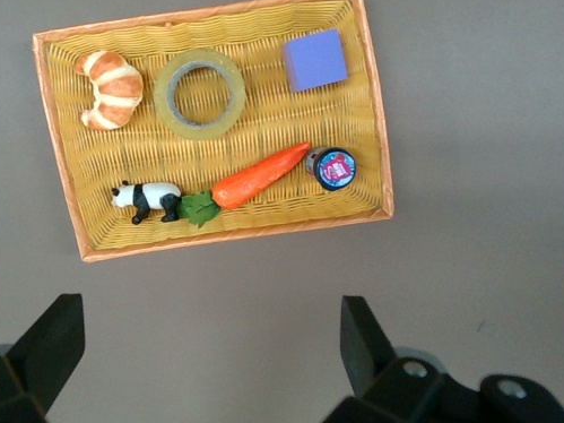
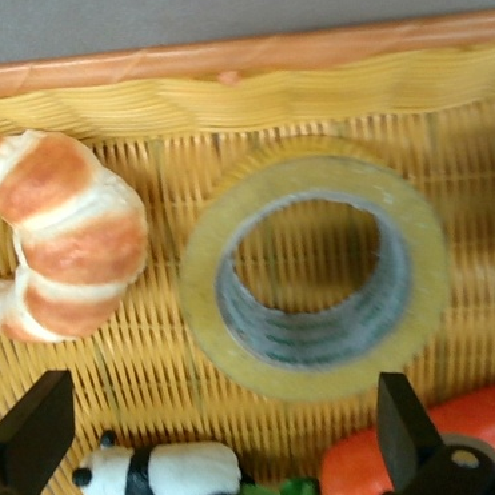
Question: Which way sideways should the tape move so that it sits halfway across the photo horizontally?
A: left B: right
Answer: A: left

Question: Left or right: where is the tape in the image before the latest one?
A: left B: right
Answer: A: left

